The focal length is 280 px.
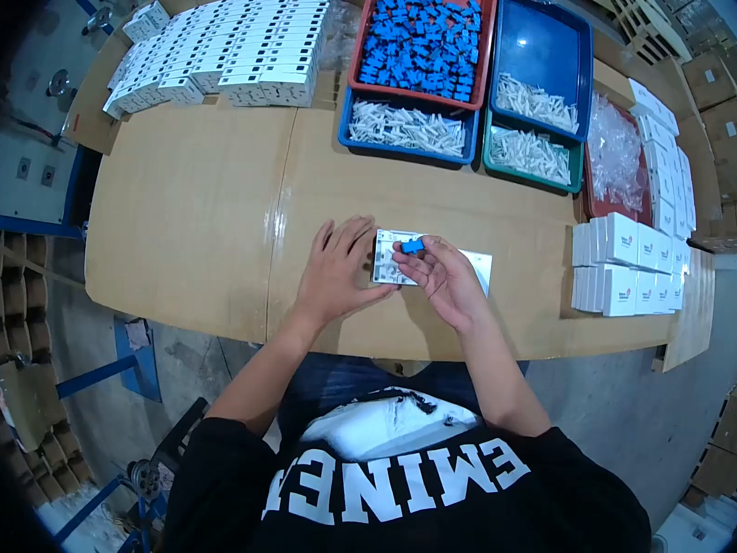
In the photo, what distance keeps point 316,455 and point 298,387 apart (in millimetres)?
211

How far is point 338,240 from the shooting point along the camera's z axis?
1.440 ft

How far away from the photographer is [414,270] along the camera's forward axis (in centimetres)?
39.1

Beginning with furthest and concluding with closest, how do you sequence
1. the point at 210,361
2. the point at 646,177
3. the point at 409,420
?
1. the point at 210,361
2. the point at 646,177
3. the point at 409,420

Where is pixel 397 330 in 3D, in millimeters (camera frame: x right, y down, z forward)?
(49, 92, 475)

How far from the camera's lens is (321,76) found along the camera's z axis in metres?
0.464

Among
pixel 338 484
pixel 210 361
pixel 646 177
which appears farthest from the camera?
pixel 210 361

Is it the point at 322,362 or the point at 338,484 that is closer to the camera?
the point at 338,484

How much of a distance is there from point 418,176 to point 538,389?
139.0 cm

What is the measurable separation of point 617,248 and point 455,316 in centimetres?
33.6

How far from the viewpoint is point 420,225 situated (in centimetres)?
47.6

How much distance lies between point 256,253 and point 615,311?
2.147ft

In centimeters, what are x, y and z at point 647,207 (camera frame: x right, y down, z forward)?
(70.8, -17.2, 43.6)

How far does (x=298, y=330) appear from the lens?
401mm

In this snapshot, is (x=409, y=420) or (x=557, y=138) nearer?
(x=409, y=420)

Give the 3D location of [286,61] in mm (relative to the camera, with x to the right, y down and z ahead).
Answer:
(-155, -372, 376)

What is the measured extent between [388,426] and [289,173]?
1.444 ft

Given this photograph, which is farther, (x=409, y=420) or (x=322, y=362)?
(x=322, y=362)

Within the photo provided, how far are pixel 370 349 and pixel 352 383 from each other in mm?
66

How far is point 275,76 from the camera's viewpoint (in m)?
0.374

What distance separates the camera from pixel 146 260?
1.560 ft

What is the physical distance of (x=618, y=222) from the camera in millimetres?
356

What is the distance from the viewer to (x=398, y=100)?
0.439 metres
